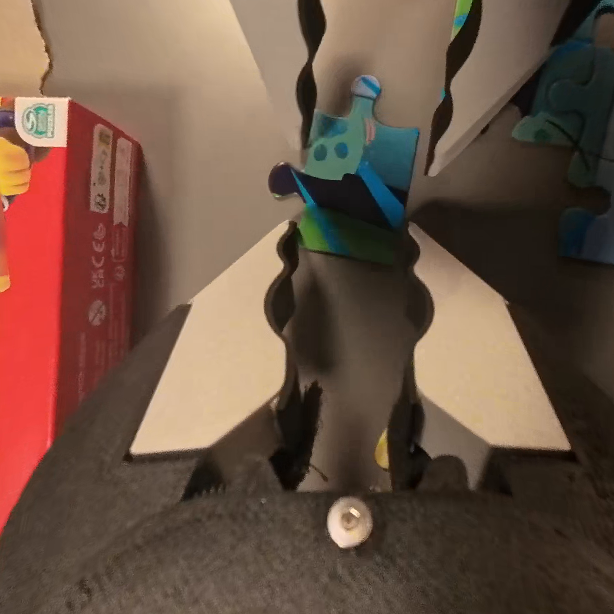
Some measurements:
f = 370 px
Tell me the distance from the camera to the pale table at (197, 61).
About 15.2 centimeters from the camera.
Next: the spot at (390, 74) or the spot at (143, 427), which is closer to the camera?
The spot at (143, 427) is the nearer one.
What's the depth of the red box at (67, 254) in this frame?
The red box at (67, 254) sits about 12.5 centimeters away.
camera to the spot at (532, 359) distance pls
Somewhere near 7.5 centimeters.
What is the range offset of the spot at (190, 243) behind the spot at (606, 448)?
Roughly 9.9 centimeters.
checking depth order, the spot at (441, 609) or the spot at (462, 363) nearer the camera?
The spot at (441, 609) sits closer.
